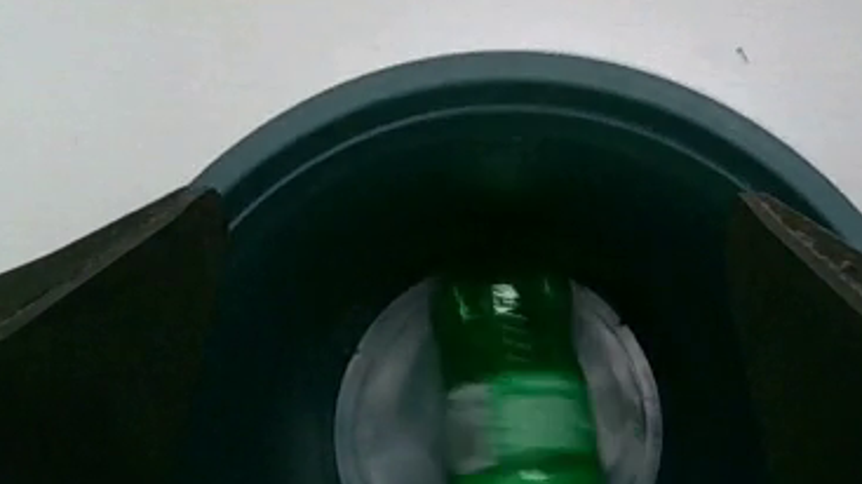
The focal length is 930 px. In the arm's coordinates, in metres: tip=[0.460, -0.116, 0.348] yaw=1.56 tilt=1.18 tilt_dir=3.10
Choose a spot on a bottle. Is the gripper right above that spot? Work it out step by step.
Bottle: pixel (524, 452)
Going straight down, the gripper lands at: (456, 312)
Gap right in the image ≈ 0.026 m
Gap up in the image ≈ -0.050 m
Image right, in the arm's axes = (cos(yaw), sin(yaw)) = (cos(1.56), sin(1.56)) = (0.011, 1.000)
Image up, in the arm's axes = (-sin(yaw), cos(yaw)) = (-1.000, 0.011)
Move = gap right × image right + gap up × image up = 0.026 × (0.011, 1.000) + (-0.050) × (-1.000, 0.011) = (0.050, 0.025) m
Target = tip + move = (0.460, -0.116) + (0.050, 0.025) = (0.510, -0.091) m
Length of the move = √(0.050² + 0.025²) = 0.056 m
Lined up (within 0.02 m)? 0.056 ≥ 0.02, so no
